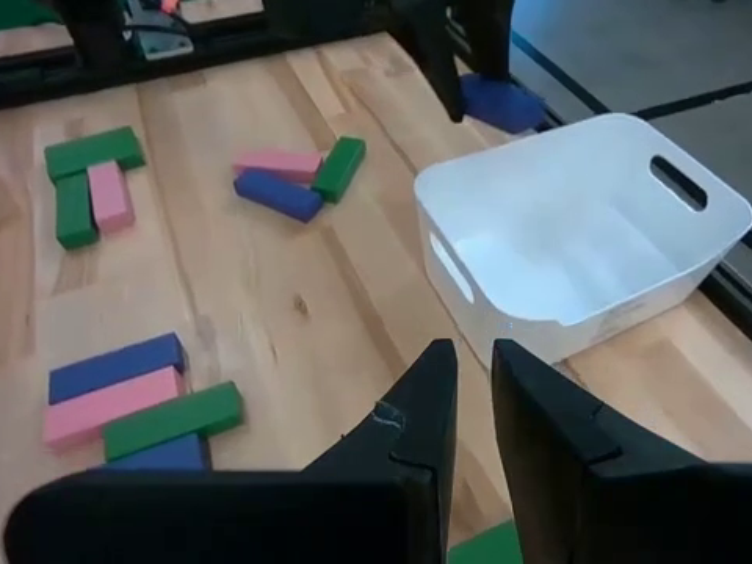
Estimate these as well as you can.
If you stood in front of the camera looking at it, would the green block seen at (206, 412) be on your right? yes
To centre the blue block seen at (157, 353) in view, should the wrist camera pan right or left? left
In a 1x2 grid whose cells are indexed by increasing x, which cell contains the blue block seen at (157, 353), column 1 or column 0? column 0
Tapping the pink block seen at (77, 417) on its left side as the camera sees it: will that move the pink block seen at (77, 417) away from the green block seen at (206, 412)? no
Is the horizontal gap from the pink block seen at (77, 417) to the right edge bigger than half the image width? yes
